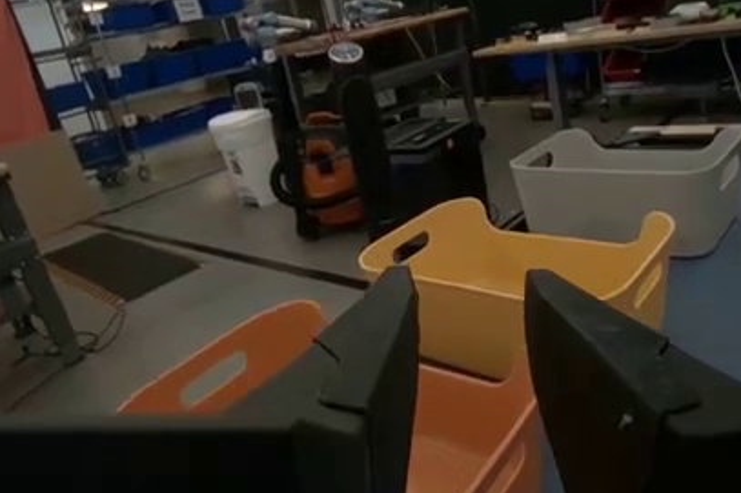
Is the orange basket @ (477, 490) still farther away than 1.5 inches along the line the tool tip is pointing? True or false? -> true
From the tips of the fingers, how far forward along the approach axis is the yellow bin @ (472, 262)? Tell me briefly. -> The yellow bin: 14.8 inches.
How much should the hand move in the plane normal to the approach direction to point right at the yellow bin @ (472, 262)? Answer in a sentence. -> The gripper should go 1.1 inches right and 7.0 inches down.
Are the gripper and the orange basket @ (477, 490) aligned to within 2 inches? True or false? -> false
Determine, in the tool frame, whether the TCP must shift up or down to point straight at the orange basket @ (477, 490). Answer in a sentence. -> Move the gripper down.
